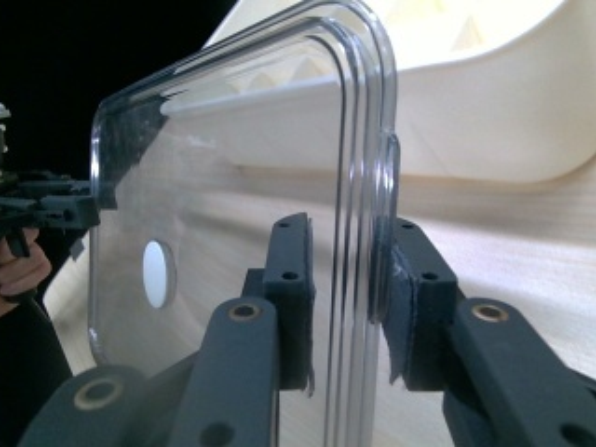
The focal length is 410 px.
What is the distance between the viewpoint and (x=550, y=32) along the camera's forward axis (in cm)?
11.1

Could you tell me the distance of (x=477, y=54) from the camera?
0.117 metres

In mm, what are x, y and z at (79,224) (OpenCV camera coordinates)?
(-161, 1, 301)

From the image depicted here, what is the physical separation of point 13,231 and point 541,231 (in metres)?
0.346

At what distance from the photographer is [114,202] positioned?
0.976 feet

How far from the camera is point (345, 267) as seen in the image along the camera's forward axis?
0.102 m

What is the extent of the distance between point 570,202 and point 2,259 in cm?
39.1

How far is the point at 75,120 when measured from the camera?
1101 mm

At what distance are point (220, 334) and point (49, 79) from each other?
1248mm

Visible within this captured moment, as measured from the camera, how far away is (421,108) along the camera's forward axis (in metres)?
0.153

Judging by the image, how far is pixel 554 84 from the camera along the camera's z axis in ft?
0.411

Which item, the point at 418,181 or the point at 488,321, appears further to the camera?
the point at 418,181

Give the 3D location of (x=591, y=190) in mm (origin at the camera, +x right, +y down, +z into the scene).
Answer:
(112, -13, 152)

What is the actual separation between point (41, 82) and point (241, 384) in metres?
1.257

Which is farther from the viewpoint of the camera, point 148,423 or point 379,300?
point 379,300

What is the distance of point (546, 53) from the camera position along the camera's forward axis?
0.116 meters

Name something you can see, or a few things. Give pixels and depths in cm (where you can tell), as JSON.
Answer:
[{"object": "tray", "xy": [490, 112], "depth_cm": 13.8}, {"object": "white disc", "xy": [157, 272]}]

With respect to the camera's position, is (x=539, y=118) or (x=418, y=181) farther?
(x=418, y=181)
